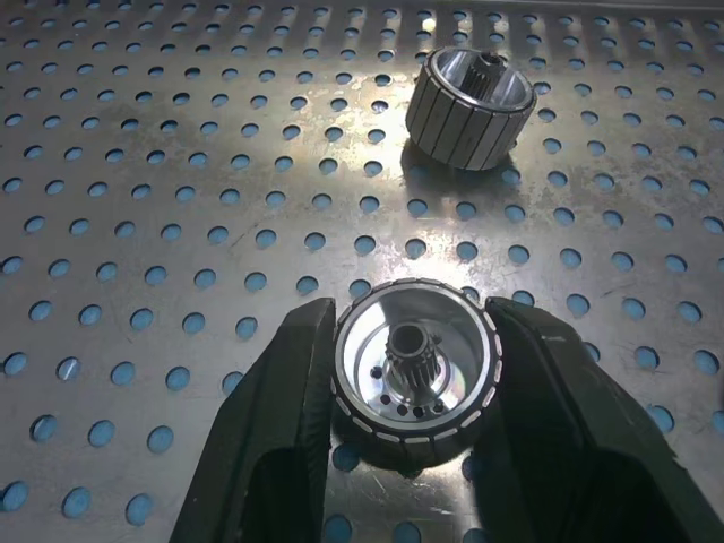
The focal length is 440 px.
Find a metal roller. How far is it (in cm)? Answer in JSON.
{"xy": [471, 104], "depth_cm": 12.7}
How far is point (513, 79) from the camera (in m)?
0.139
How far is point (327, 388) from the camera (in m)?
0.090
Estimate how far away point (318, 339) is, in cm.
9.1
